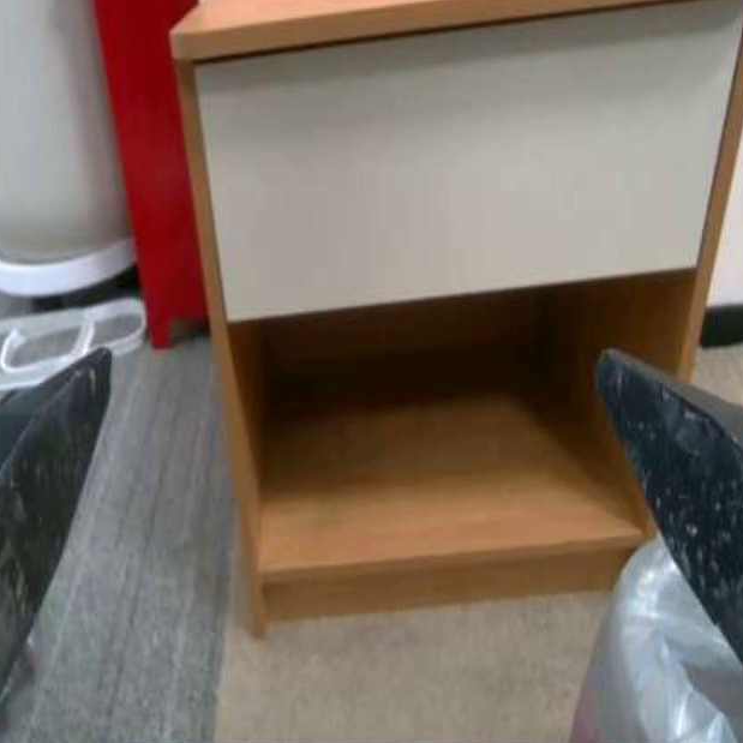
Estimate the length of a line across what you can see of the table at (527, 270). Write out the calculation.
True span ≈ 38.4 cm
Edges: (209, 311), (718, 247)
Span in the image = √((718 − 209)² + (311 − 247)²) = 513 px
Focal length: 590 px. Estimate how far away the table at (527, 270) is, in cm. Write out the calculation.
Depth = focal length × true span / span in the image = 590 × 38.4 / 513 = 44.2 cm
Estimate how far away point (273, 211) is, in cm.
42.4
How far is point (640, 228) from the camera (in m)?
0.428
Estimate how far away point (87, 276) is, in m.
1.073
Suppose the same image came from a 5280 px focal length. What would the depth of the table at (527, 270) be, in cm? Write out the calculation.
Depth = focal length × true span / span in the image = 5280 × 38.4 / 513 = 395.2 cm
